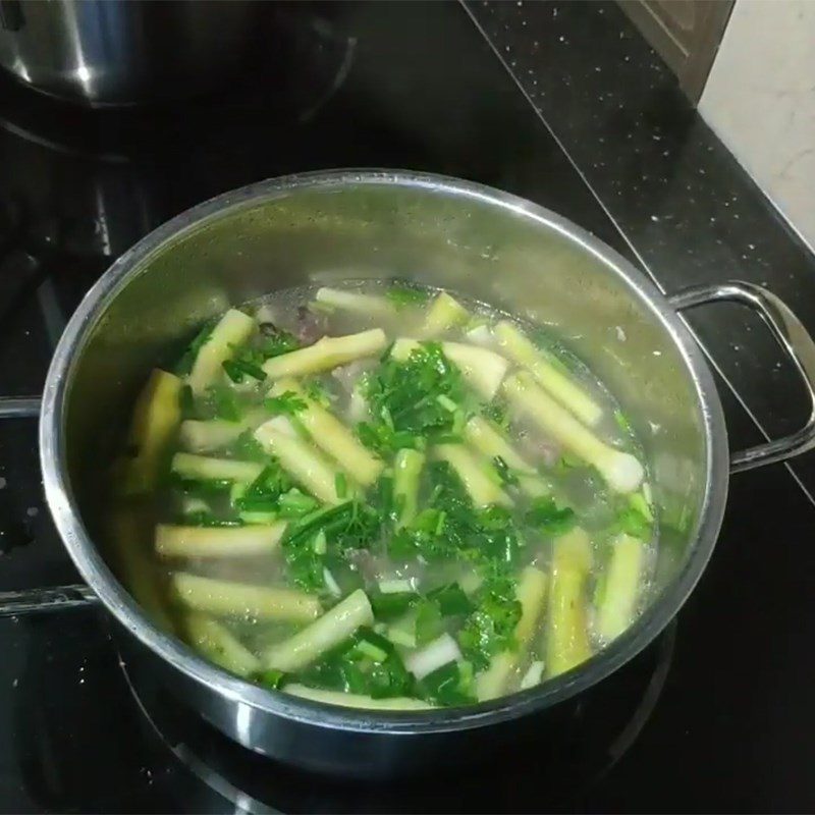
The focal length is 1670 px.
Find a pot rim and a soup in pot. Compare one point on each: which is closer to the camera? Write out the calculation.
Pot rim: at (314, 709), depth ~ 52.5 cm
Soup in pot: at (384, 501), depth ~ 66.5 cm
Compare the depths: 52.5 < 66.5
Answer: pot rim
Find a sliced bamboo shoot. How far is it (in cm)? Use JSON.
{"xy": [567, 603], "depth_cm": 63.3}
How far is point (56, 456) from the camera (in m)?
0.56
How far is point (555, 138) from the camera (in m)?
0.81
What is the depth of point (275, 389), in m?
0.70
